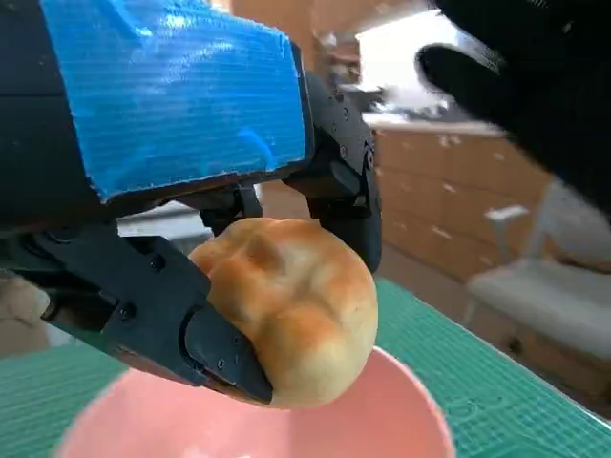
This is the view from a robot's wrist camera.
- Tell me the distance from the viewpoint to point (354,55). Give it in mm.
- Around 2958 mm
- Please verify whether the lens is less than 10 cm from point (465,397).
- No
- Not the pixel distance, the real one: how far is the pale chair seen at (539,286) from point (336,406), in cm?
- Around 111.0 cm
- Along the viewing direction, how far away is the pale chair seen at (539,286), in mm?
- Around 1131 mm
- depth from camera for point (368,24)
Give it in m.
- Around 2.673 m
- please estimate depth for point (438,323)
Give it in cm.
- Around 45.3 cm
